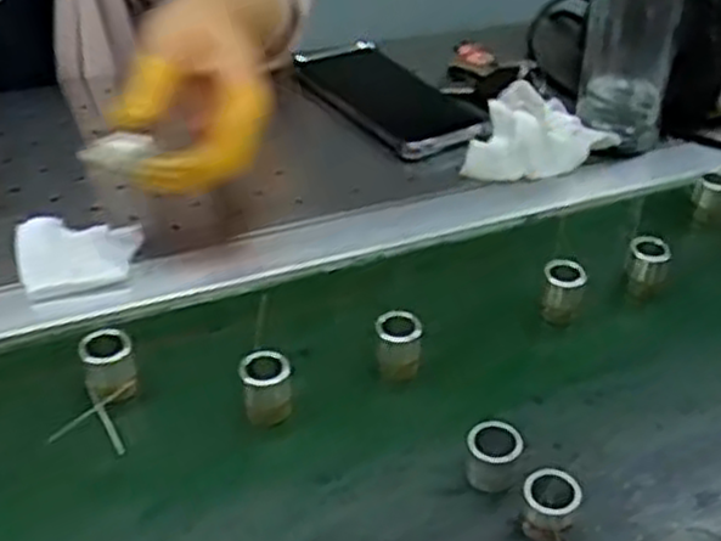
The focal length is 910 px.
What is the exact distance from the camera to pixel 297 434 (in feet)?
1.48

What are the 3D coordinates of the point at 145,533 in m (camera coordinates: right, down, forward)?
(-0.093, 0.116, 0.408)

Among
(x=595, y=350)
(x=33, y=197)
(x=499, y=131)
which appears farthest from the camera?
(x=499, y=131)

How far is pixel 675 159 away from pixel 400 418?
14.87 inches

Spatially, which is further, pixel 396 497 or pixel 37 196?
pixel 37 196

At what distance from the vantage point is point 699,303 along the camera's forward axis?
0.57 meters

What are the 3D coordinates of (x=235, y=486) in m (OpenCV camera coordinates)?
(-0.056, 0.100, 0.425)

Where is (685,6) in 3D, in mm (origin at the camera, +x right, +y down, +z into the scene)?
(239, -194, 655)

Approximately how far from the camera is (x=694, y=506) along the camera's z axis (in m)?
0.41

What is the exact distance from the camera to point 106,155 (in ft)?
1.74

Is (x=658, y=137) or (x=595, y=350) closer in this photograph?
(x=595, y=350)

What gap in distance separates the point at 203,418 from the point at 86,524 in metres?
0.07

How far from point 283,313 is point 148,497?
125 mm

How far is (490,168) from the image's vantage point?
2.102 ft

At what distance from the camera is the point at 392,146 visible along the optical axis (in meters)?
0.67

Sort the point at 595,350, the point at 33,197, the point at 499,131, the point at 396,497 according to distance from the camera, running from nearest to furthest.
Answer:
the point at 396,497, the point at 595,350, the point at 33,197, the point at 499,131

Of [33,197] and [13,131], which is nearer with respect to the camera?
[33,197]

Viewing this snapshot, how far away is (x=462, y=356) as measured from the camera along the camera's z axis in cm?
49.0

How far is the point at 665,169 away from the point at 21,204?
1.524ft

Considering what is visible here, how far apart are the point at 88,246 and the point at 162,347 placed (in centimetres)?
9.2

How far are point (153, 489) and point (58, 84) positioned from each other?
434mm

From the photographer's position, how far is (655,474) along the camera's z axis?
421mm

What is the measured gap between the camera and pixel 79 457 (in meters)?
0.44
